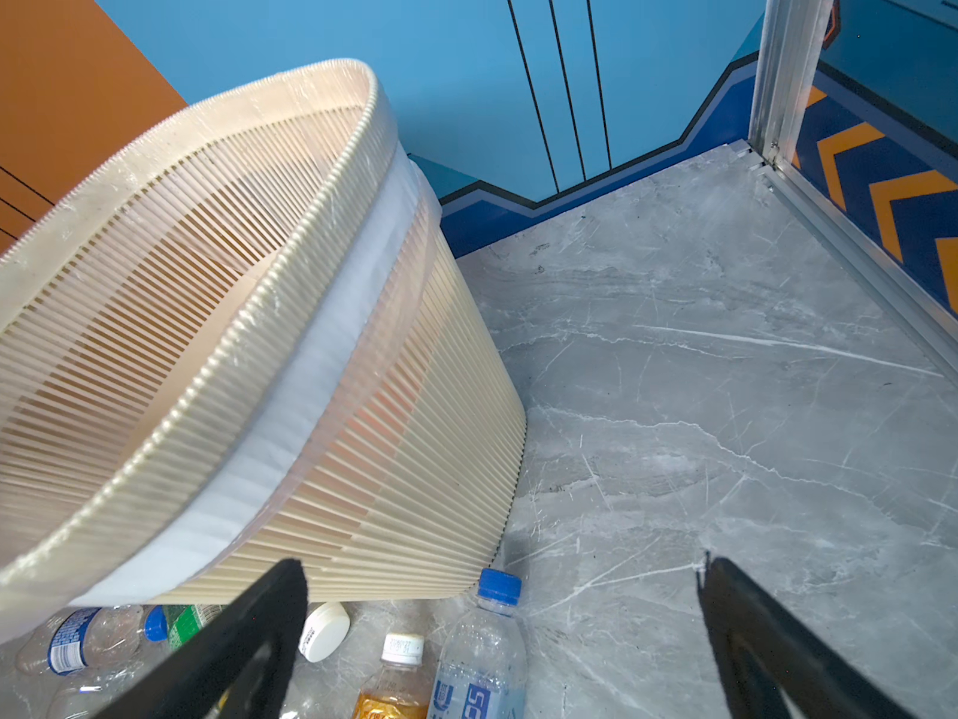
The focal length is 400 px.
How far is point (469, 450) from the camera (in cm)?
27.8
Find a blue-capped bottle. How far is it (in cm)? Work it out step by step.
Position in the image: (481, 675)
Edges: (446, 642), (525, 650)
Size in the image = √((525 − 446)² + (650 − 642)²) = 79 px
Actual size ≈ 5.6 cm
Distance from the camera = focal length × actual size ÷ size in the image = 400 × 5.6 ÷ 79 = 28.4 cm
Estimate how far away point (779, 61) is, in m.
0.436
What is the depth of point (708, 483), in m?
0.324
